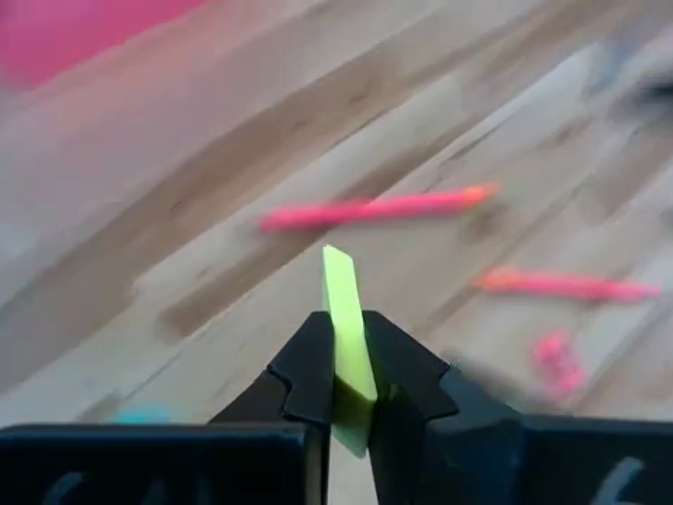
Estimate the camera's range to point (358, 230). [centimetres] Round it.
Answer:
Somewhere near 31 centimetres.
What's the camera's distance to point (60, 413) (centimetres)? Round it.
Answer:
23 centimetres, roughly.
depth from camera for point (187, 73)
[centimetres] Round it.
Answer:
Looks like 27 centimetres.
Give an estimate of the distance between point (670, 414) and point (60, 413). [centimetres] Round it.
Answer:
It comes to 47 centimetres.
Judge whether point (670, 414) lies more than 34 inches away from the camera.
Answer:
no
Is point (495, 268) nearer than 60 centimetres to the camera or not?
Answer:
yes
